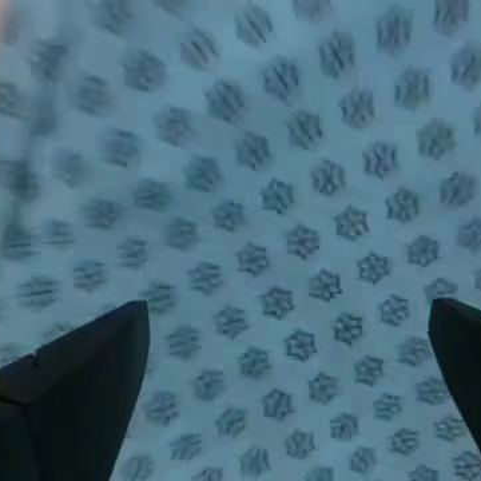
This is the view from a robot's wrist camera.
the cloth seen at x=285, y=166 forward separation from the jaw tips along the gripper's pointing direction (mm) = 37
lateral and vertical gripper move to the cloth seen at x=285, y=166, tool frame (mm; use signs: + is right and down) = (1, -31)
